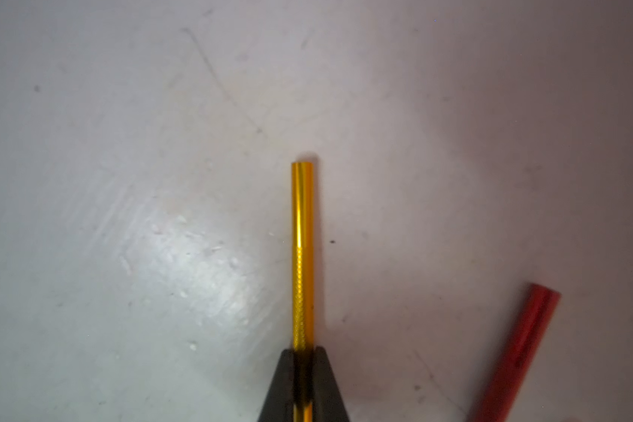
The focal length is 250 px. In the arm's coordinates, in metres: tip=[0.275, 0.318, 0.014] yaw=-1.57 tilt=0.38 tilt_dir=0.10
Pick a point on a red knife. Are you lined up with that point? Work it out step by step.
Red knife: at (511, 364)
Going straight down, the gripper lands at: (308, 358)
Offset right in the image ≈ 0.074 m
Offset up in the image ≈ 0.002 m
Image right, in the arm's axes = (cos(yaw), sin(yaw)) = (cos(-1.57), sin(-1.57)) = (0.001, -1.000)
Image up, in the arm's axes = (-sin(yaw), cos(yaw)) = (1.000, 0.001)
Move = offset right · image right + offset up · image up = 0.074 · (0.001, -1.000) + 0.002 · (1.000, 0.001) = (0.002, -0.074) m
Target = tip + move = (0.275, 0.318) + (0.002, -0.074) = (0.277, 0.244) m
Distance to move = √(0.002² + (-0.074)²) = 0.074 m
Lined up (within 0.02 m)? 0.074 ≥ 0.02, so no
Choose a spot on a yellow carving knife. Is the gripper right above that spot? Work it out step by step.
Yellow carving knife: at (303, 248)
Going straight down, the gripper lands at: (308, 358)
Offset right in the image ≈ -0.002 m
Offset up in the image ≈ 0.041 m
Image right, in the arm's axes = (cos(yaw), sin(yaw)) = (cos(-1.57), sin(-1.57)) = (0.001, -1.000)
Image up, in the arm's axes = (-sin(yaw), cos(yaw)) = (1.000, 0.001)
Move = offset right · image right + offset up · image up = -0.002 · (0.001, -1.000) + 0.041 · (1.000, 0.001) = (0.041, 0.002) m
Target = tip + move = (0.275, 0.318) + (0.041, 0.002) = (0.316, 0.320) m
Distance to move = √(0.041² + 0.002²) = 0.041 m
Lined up (within 0.02 m)? 0.041 ≥ 0.02, so no
